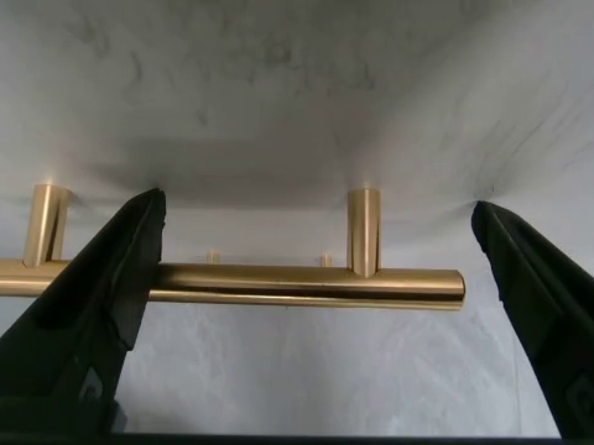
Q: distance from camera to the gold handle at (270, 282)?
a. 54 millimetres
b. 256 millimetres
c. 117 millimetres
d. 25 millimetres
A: c
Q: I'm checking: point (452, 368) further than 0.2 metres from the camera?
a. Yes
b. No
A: a
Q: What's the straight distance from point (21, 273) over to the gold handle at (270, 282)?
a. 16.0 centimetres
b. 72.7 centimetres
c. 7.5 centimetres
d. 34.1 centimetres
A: c
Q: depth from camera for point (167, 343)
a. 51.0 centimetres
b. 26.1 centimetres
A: a
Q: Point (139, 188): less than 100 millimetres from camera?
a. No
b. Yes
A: a
